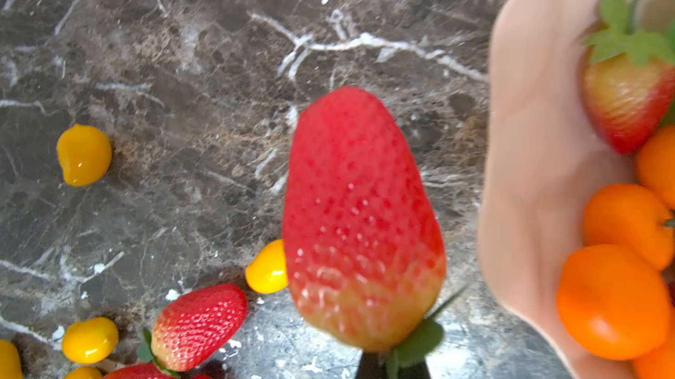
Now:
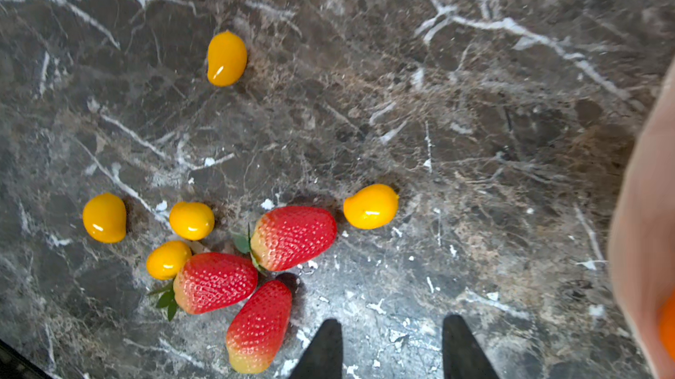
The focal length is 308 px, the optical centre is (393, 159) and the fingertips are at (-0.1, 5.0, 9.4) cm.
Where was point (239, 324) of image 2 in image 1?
out of view
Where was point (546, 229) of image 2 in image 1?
[453, 233]
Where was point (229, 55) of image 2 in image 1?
[86, 149]
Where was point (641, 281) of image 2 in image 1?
[533, 265]
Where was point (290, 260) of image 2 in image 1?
[199, 353]
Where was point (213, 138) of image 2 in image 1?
[97, 241]
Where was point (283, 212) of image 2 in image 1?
[181, 303]
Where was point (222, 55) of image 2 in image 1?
[76, 152]
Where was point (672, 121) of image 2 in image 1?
[527, 96]
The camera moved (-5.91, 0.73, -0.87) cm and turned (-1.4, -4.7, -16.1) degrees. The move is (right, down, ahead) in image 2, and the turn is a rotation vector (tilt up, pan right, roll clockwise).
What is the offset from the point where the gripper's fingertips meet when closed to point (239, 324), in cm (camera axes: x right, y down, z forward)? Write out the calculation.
Same point in image 1: out of view, so can't triangulate
Depth ≈ 21.5 cm
Right of the camera ≈ -10.7 cm
Down from the camera ≈ 10.9 cm
Offset = (right, down, depth) − fingertips = (-10.7, 10.9, 21.5) − (-0.1, 5.0, 9.4) = (-10.6, 5.9, 12.1) cm
Between the fingers? no
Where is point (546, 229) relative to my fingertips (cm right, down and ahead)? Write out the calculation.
Same point in image 1: (453, 233)
Lens distortion: small
Without the rotation = (453, 233) rotated by (1.4, 4.7, 16.1) degrees = (457, 244)
Shift in x = 457 − 546 = -89 px
Pixels from centre = 457 − 393 = 64 px
Depth = (focal length × move right − pixels from centre × move ahead) ÷ shift = (308 × (-5.91) − 64 × (-0.87)) ÷ (-89) = (-1820.28 − (-55.68)) ÷ (-89) = -1764.6 ÷ (-89) = 19.8 cm
Right of the camera ≈ 9.9 cm
Down from the camera ≈ 4.2 cm
Offset = (right, down, depth) − fingertips = (9.9, 4.2, 19.8) − (-0.1, 5.0, 9.4) = (10.0, -0.8, 10.4) cm
Between the fingers? no
